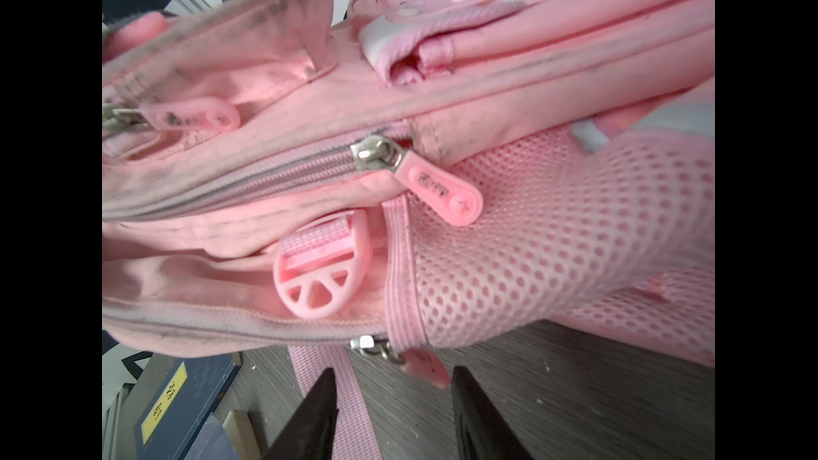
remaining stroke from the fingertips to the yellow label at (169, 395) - 158 millimeters
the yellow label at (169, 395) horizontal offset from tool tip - left 304 millimeters
